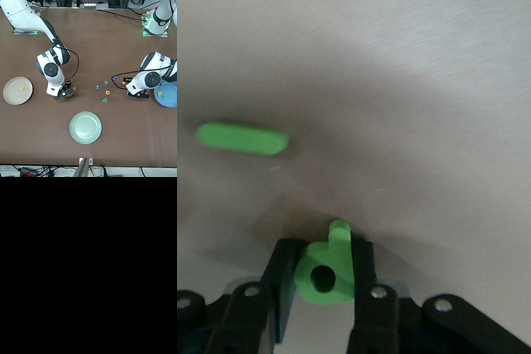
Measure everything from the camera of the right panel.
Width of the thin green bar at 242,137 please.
Around 10 millimetres
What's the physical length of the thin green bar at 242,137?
Around 36 millimetres
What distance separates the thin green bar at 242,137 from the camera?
Around 146 millimetres
